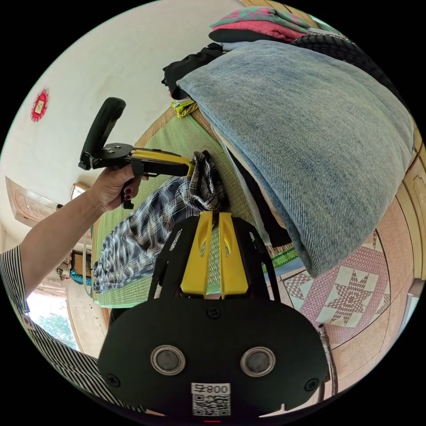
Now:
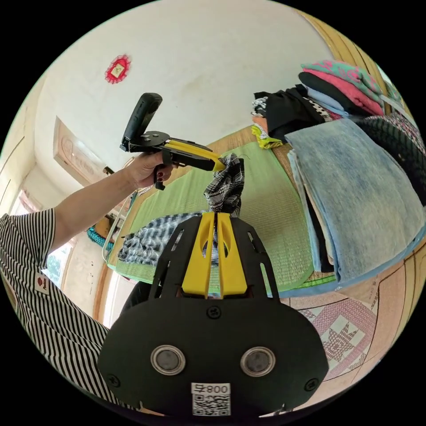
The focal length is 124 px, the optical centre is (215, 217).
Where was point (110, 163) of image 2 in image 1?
[59, 200]
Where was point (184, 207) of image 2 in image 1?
[121, 212]
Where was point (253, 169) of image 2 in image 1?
[172, 142]
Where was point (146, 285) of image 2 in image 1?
[115, 305]
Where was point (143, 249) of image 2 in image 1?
[105, 270]
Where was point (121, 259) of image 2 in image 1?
[97, 288]
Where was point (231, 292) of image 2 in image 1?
on the gripper
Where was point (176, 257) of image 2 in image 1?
on the gripper
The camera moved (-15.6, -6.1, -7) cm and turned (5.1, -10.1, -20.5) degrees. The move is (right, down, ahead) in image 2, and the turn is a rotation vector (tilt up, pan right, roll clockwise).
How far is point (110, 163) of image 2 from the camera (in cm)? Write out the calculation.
Same point in image 1: (59, 200)
Lens distortion: too large to triangulate
Depth ≈ 105.5 cm
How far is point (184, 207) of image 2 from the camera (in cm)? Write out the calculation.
Same point in image 1: (121, 212)
Lens distortion: too large to triangulate
Depth ≈ 62.3 cm
